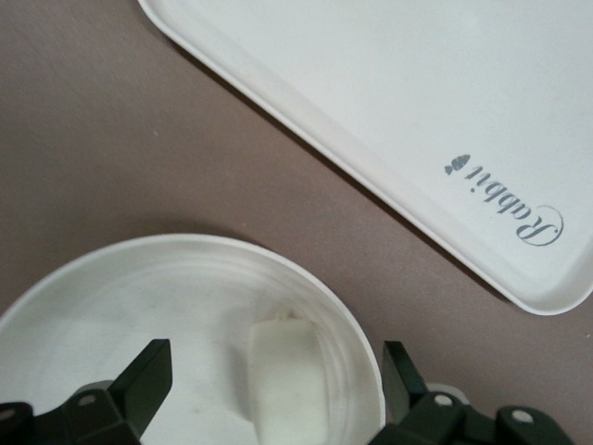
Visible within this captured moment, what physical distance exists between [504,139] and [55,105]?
0.779 feet

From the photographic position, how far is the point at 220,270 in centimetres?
18.3

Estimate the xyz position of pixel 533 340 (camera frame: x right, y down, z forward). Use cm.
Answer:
(14.7, 7.2, 22.4)

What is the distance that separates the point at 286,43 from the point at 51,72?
11.4 cm

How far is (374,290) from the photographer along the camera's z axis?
205 millimetres

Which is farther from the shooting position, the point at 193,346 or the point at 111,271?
the point at 193,346

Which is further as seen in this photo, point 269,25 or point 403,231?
point 403,231

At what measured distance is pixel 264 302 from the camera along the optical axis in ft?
0.622

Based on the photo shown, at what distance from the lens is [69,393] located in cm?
17.9

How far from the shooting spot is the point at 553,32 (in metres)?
0.201

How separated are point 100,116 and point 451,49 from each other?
7.33 inches

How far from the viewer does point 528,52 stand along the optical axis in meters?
0.200

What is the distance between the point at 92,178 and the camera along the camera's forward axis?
0.177m

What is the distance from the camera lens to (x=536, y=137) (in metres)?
0.207

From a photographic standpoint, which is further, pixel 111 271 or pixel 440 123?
pixel 440 123

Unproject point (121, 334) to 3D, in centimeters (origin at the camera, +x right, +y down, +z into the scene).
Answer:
(-9.1, 5.5, 18.3)

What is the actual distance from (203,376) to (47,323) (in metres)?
0.080

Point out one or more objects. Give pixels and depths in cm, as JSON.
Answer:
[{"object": "bun", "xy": [285, 375], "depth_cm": 17.2}]
